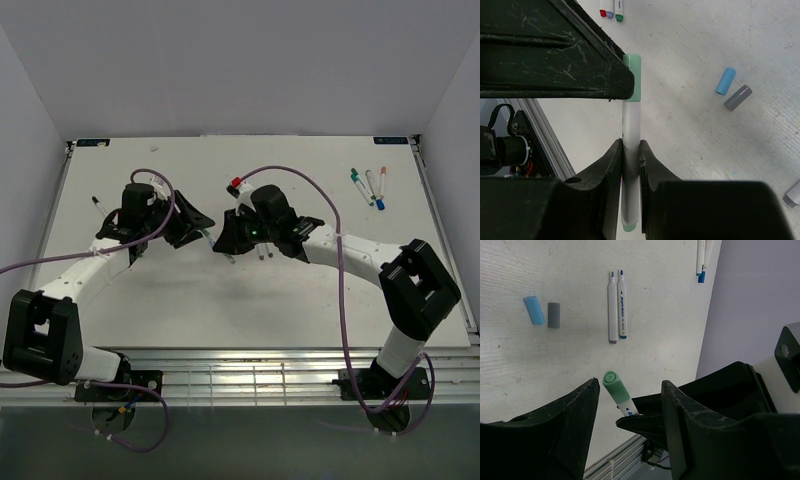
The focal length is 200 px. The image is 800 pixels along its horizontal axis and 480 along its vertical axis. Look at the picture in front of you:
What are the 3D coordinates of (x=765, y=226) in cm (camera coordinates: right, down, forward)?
(1.9, 1.6, 3.0)

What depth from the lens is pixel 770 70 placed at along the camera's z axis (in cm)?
20.7

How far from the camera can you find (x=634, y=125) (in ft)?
0.421

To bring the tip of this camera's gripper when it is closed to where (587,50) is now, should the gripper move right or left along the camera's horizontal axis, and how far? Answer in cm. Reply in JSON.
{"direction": "left", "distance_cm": 1.8}

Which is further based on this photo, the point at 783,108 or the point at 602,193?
the point at 783,108

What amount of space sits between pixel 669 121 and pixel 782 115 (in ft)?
0.414

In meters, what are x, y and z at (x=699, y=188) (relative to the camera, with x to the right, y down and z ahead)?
(0.010, 0.011, 0.034)

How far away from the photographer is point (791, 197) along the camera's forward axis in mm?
187

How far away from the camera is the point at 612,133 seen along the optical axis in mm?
320

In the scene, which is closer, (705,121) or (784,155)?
(784,155)

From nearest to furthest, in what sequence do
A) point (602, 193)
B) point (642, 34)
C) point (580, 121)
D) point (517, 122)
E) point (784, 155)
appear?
point (602, 193)
point (784, 155)
point (642, 34)
point (580, 121)
point (517, 122)

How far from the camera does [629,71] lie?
9.5 cm

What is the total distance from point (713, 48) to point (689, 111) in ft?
0.269

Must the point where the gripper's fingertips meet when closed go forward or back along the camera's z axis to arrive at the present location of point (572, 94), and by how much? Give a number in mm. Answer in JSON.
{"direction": "back", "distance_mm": 57}

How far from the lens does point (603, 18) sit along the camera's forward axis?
1.118 ft

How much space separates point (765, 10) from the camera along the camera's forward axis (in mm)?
212

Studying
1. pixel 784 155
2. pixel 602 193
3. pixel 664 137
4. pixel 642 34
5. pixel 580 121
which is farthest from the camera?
pixel 580 121

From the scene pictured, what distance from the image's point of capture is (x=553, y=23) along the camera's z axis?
8.4 cm

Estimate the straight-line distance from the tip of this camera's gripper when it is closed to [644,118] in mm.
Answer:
141

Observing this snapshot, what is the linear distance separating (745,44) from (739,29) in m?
0.020

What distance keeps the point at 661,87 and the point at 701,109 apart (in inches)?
2.53

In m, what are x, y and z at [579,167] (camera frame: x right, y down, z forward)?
(-0.110, 0.081, 0.356)

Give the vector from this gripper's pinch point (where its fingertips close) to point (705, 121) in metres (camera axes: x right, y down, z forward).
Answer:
(0.087, -0.019, 0.092)

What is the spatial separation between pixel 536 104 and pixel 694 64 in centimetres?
36.6

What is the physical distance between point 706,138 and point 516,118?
0.445 metres

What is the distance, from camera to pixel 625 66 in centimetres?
9.4

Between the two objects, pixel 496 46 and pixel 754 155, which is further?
pixel 754 155
